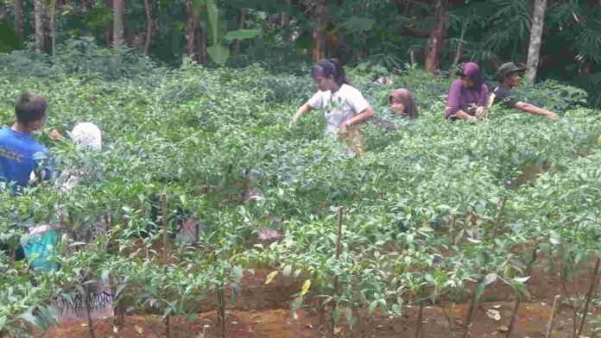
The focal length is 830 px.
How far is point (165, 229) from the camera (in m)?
3.537
